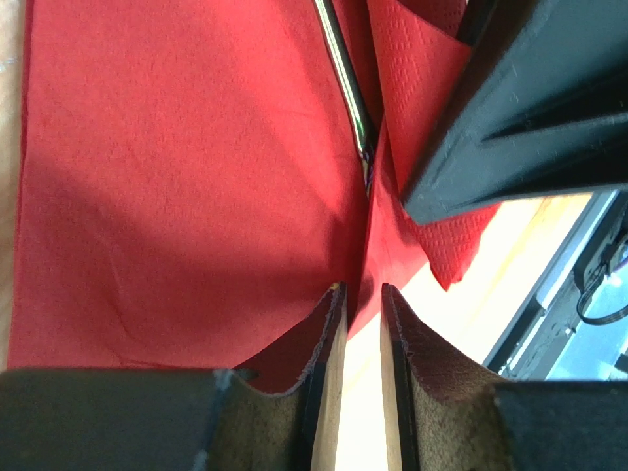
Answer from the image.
end effector tip to the napkin @ (176,176) distance ... 7.4 cm
distance camera to the thin metal utensil handle @ (347,84) ... 12.3 cm
the thin metal utensil handle @ (347,84) lateral offset from jaws ... left by 0.5 cm
